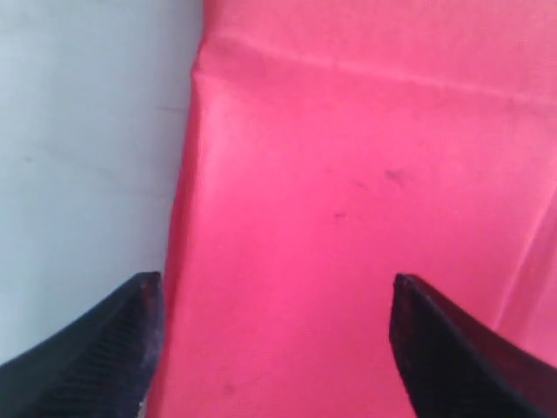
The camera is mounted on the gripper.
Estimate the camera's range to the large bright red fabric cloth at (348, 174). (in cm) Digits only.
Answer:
17.3
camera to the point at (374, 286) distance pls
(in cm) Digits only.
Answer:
20.3
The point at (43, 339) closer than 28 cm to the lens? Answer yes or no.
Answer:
yes
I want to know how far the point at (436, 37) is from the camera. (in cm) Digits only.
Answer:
17.0
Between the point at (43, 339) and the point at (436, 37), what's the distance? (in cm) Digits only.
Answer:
18.2
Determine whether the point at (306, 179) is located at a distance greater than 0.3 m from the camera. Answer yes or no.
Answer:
no
